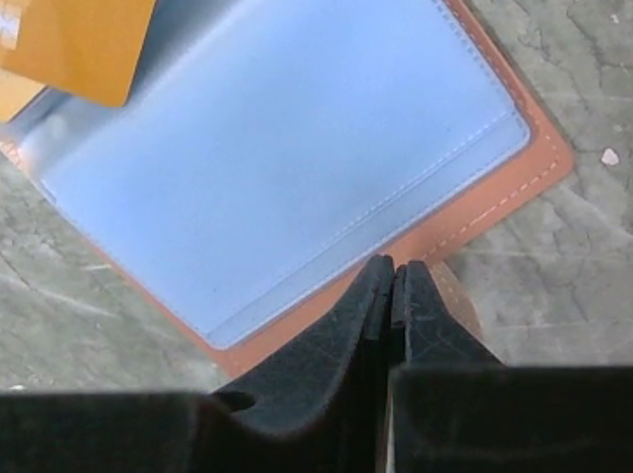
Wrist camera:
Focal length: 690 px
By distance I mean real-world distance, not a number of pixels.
est. distance the point at (146, 20) to the point at (334, 225): 6.0 centimeters
further back: the point at (146, 20) or the point at (334, 225): the point at (334, 225)
depth at the point at (372, 128): 15.1 centimeters
camera depth of the point at (516, 60): 14.6 centimeters
estimated depth of the point at (334, 151): 15.5 centimeters
